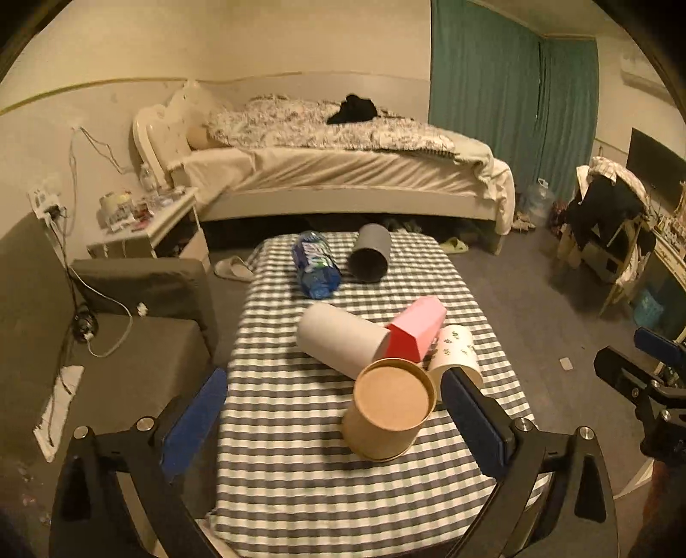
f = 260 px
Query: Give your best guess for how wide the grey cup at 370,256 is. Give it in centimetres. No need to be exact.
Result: 6
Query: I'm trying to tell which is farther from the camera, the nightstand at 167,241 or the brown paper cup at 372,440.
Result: nightstand
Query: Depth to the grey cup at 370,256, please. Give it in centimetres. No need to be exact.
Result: 44
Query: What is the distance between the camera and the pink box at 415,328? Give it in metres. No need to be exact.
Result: 0.30
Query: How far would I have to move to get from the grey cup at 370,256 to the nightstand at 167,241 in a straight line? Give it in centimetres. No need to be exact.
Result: 115
